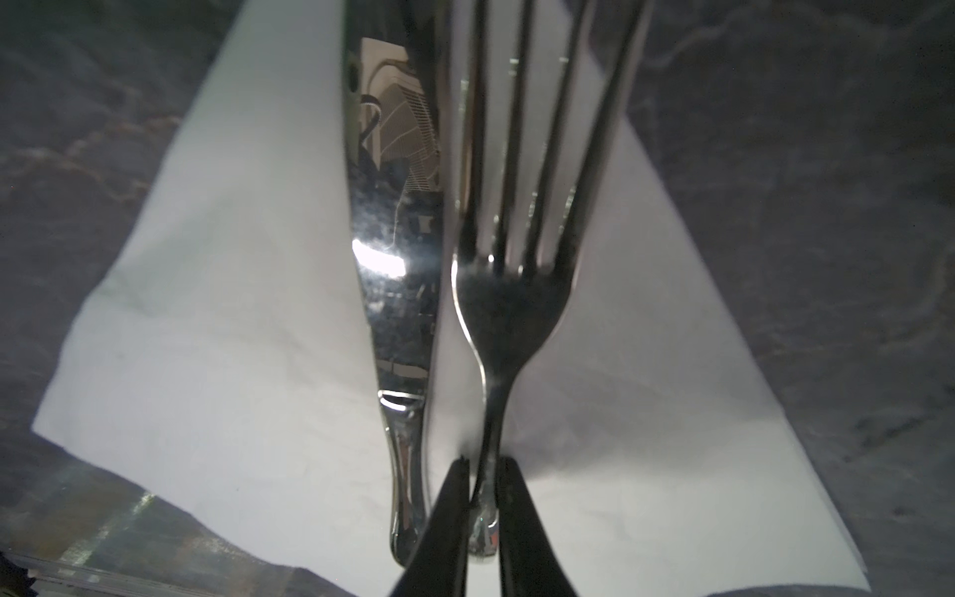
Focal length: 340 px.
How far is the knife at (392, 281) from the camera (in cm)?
6.8
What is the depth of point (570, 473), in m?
0.095
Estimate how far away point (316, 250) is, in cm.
6.5
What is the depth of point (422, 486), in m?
0.106
